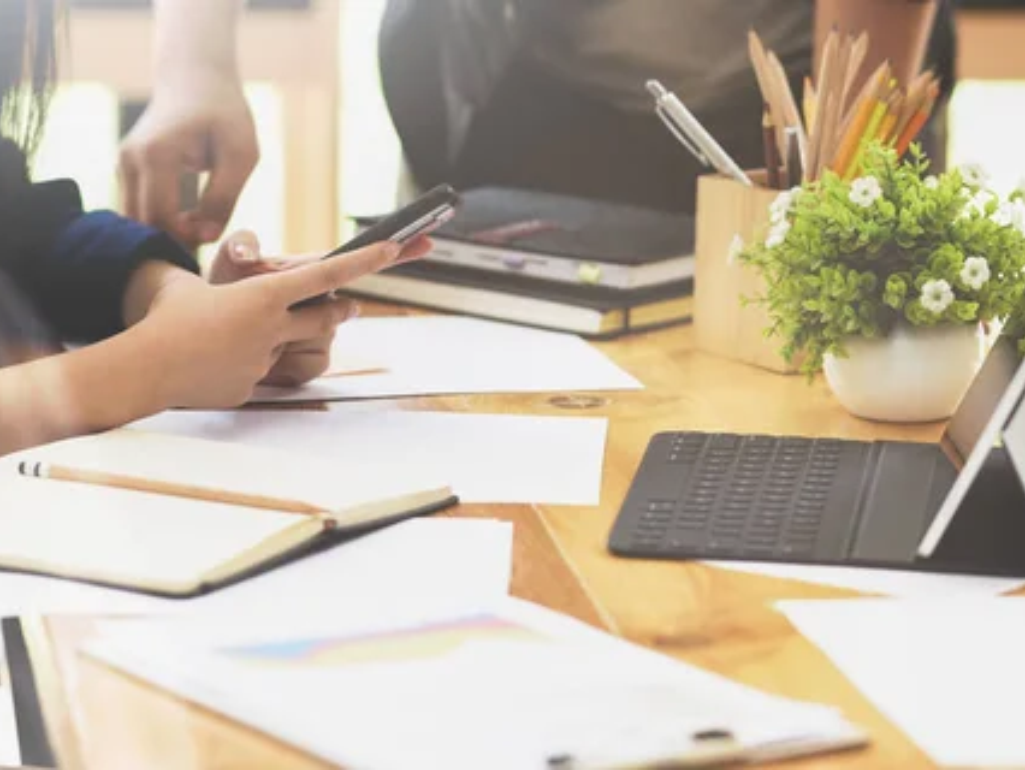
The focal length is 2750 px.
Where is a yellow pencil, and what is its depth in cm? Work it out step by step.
Location: (162, 487)
Edges: (18, 465), (323, 511)
Apparent size = sqrt((323 - 18)**2 + (511 - 465)**2) = 308 px
True size ~ 14.6 cm
Depth = focal length * true size / apparent size = 2750 * 14.6 / 308 = 130.4 cm
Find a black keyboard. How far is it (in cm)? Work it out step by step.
Location: (742, 496)
Edges: (621, 508), (860, 487)
Apparent size = sqrt((860 - 621)**2 + (508 - 487)**2) = 240 px
True size ~ 11.3 cm
Depth = focal length * true size / apparent size = 2750 * 11.3 / 240 = 129.5 cm
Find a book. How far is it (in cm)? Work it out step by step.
Location: (532, 299)
Edges: (350, 285), (691, 316)
Apparent size = sqrt((691 - 350)**2 + (316 - 285)**2) = 342 px
True size ~ 21.3 cm
Depth = focal length * true size / apparent size = 2750 * 21.3 / 342 = 171.3 cm
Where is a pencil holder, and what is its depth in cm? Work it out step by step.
Location: (732, 275)
Edges: (725, 176), (742, 362)
Apparent size = sqrt((742 - 725)**2 + (362 - 176)**2) = 187 px
True size ~ 10.8 cm
Depth = focal length * true size / apparent size = 2750 * 10.8 / 187 = 158.8 cm
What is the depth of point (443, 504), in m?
1.29
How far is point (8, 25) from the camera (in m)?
1.77
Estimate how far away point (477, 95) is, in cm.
204.9
